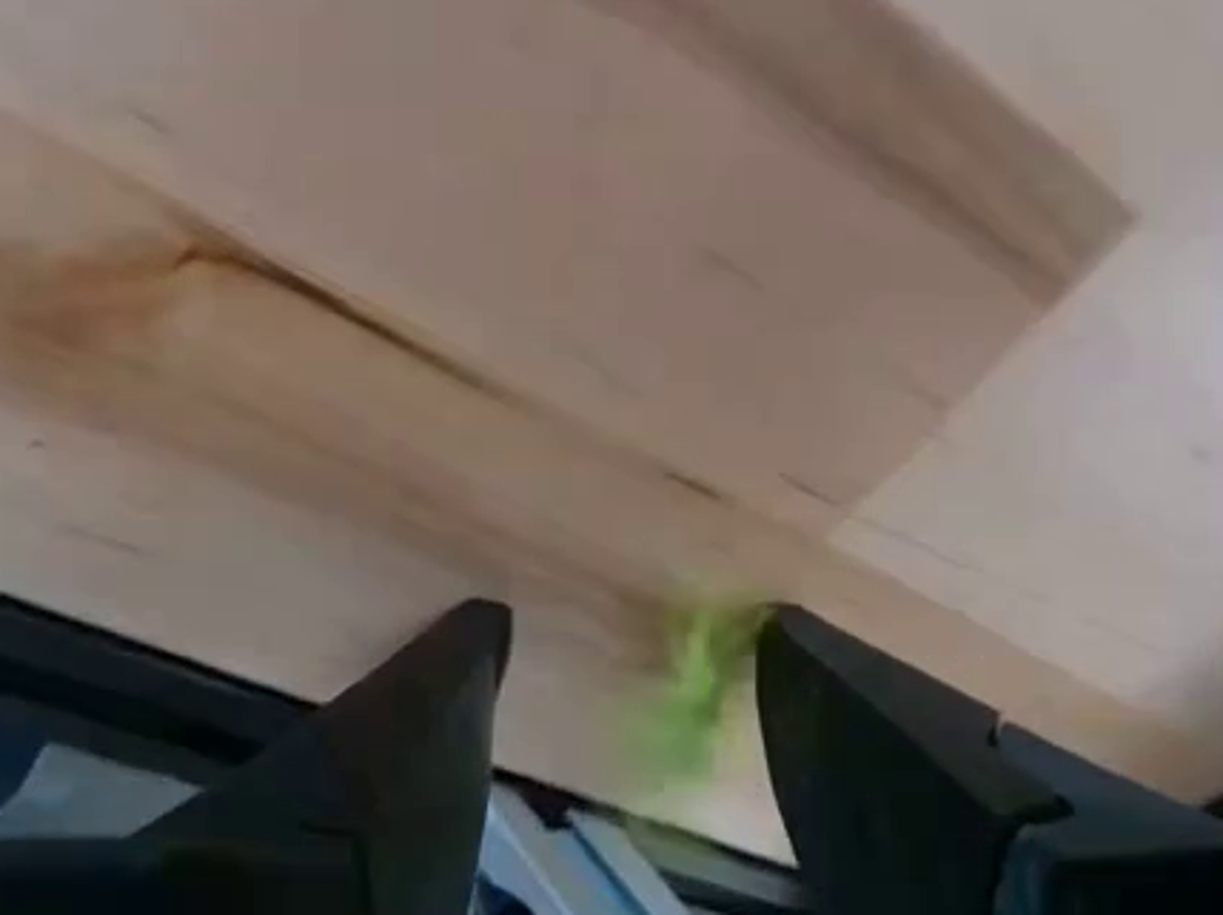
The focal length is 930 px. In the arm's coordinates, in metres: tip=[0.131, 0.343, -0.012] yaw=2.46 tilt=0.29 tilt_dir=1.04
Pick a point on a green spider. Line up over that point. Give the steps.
Green spider: pixel (697, 688)
Where the gripper would land: (638, 640)
Gap right in the picture ≈ 0.007 m
Gap up in the picture ≈ -0.009 m
Picture right, in the arm's axes = (cos(yaw), sin(yaw)) = (cos(2.46), sin(2.46)) = (-0.777, 0.630)
Picture up, in the arm's axes = (-sin(yaw), cos(yaw)) = (-0.630, -0.777)
Move = gap right × picture right + gap up × picture up = 0.007 × (-0.777, 0.630) + (-0.009) × (-0.630, -0.777) = (0.000, 0.011) m
New position = tip + move = (0.131, 0.343) + (0.000, 0.011) = (0.131, 0.354) m
Length of the move = √(0.000² + 0.011²) = 0.011 m
Lined up before the move (within 0.02 m)? 0.011 < 0.02, so yes
